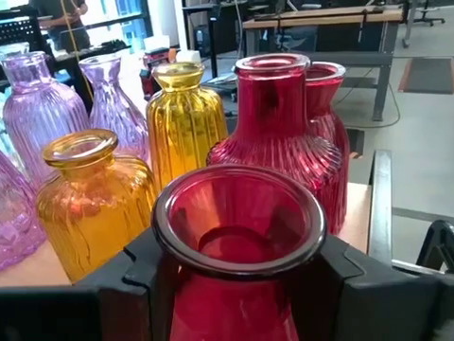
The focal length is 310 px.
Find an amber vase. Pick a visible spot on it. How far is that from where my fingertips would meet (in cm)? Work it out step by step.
Where the fingertips would meet: pixel (229, 224), depth ≈ 10.9 cm
Amber vase: pixel (96, 198), depth ≈ 14.6 cm
Forward = object depth − fingertip depth = 14.6 − 10.9 = 3.7 cm
Right of the fingertips ≈ -5.9 cm
Down from the fingertips ≈ -0.6 cm
Straight-line distance = √(forward² + right² + down²) = √(3.7² + (-5.9)² + (-0.6)²) = 7.0 cm
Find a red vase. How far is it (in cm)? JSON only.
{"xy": [271, 142], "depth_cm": 14.1}
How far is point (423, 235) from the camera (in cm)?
151.8
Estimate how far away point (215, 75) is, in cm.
359.9
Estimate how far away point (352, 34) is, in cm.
273.1
